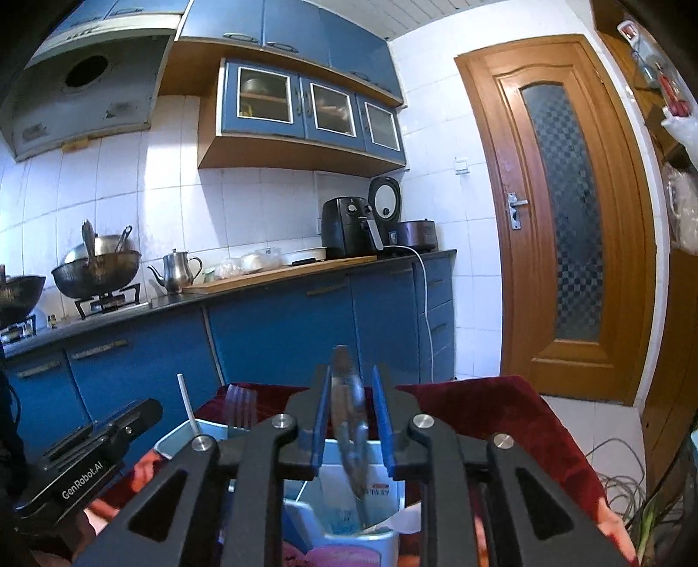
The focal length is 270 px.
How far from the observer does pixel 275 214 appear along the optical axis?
1216mm

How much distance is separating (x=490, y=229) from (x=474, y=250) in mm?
148

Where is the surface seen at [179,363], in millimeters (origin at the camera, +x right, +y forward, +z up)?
(-395, 520, -140)

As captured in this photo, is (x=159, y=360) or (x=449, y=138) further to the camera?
(x=449, y=138)

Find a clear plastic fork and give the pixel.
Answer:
(240, 410)

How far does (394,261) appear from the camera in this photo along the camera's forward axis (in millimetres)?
1024

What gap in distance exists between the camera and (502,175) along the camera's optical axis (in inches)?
41.27

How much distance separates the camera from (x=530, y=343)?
1.130 metres

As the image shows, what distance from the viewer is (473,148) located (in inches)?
44.34

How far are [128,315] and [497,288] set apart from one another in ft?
4.870

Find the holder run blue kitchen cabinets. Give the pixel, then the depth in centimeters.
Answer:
[279, 330], 70.6 centimeters

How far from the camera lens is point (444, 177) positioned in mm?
1300

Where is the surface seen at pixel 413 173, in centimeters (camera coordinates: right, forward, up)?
(37.6, 142.4, 76.7)

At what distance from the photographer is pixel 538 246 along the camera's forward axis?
1.015 metres

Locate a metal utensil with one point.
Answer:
[349,418]

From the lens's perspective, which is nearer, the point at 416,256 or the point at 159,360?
the point at 159,360

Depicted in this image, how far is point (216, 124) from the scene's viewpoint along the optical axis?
70.3cm

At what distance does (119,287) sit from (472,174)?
157.7 centimetres

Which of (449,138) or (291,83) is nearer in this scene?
(291,83)

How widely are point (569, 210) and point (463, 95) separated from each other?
83.6cm
